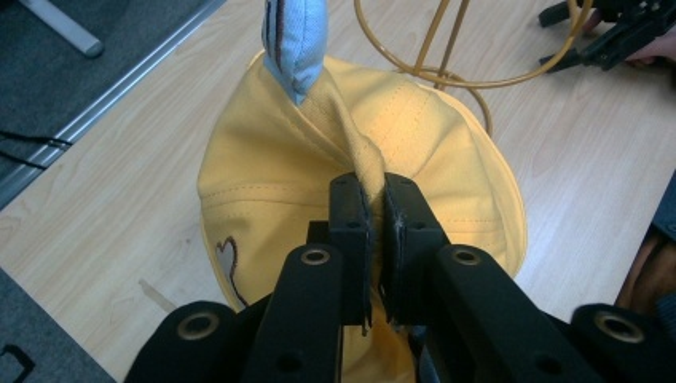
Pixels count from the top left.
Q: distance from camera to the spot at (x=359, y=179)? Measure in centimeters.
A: 10.9 centimeters.
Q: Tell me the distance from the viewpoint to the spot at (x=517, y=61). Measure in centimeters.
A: 45.0 centimeters.
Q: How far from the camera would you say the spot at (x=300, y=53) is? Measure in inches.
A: 3.9 inches.
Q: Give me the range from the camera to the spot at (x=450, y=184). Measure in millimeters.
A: 134 millimeters.
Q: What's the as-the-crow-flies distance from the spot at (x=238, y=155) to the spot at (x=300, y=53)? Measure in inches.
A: 2.5 inches.
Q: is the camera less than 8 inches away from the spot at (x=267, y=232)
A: Yes.
